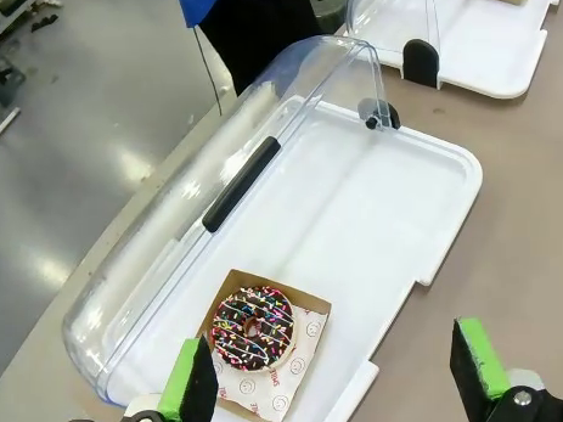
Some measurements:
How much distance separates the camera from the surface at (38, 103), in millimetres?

2617 millimetres

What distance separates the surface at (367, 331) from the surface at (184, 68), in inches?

85.4 inches

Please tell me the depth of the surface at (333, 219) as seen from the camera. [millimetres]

531 millimetres

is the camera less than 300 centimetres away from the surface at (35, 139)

Yes

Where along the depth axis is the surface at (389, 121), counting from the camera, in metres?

0.529 metres

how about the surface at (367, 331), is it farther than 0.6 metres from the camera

No

